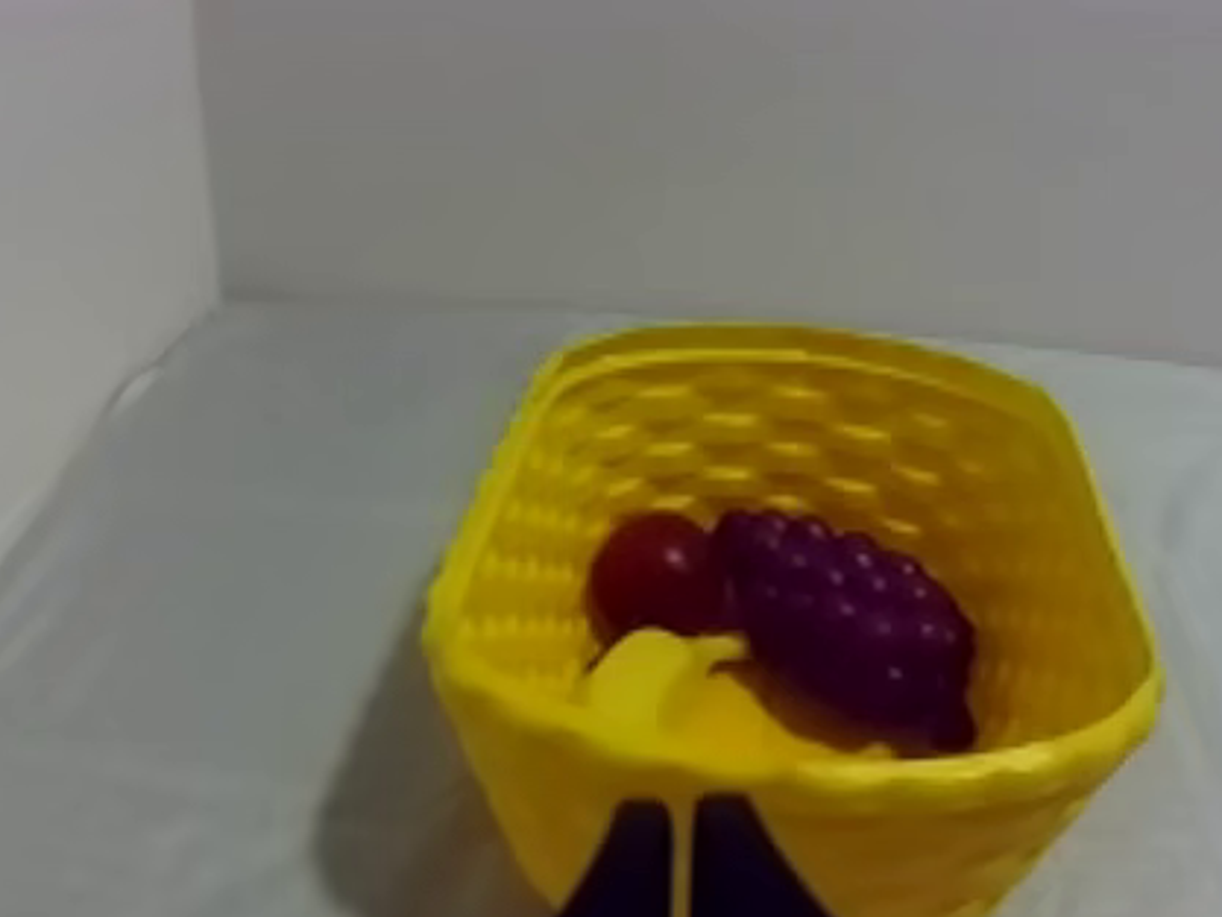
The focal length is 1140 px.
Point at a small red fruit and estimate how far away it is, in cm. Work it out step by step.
Location: (657, 563)
Edges: (588, 582), (716, 569)
Span in pixels = √((716 − 588)² + (582 − 569)²) = 129 px
Physical span ≈ 4.7 cm
Depth = focal length × physical span ÷ span in pixels = 1140 × 4.7 ÷ 129 = 41.5 cm
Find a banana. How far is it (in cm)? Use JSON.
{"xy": [669, 687], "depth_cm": 38.2}
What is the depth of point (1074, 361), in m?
0.640
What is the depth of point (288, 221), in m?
0.667
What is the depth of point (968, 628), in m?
0.380
